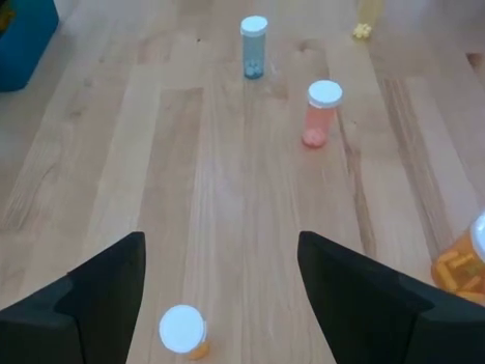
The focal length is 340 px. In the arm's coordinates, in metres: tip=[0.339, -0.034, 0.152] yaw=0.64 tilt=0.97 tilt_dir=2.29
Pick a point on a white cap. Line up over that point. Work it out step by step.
White cap: at (182, 331)
Where the gripper would land: (234, 344)
Gap right in the picture: about -0.028 m
Gap up in the picture: about -0.004 m
Picture right, in the arm's axes = (cos(yaw), sin(yaw)) = (cos(0.64), sin(0.64)) = (0.802, 0.597)
Picture up, in the arm's axes = (-sin(yaw), cos(yaw)) = (-0.597, 0.802)
Move = gap right * picture right + gap up * picture up = -0.028 * (0.802, 0.597) + (-0.004) * (-0.597, 0.802) = (-0.020, -0.020) m
Goal = tip + move = (0.339, -0.034) + (-0.020, -0.020) = (0.319, -0.054) m
Distance to move = sqrt((-0.020)^2 + (-0.020)^2) = 0.028 m
Lined up already (within 0.02 m)? 0.028 >= 0.02, so no
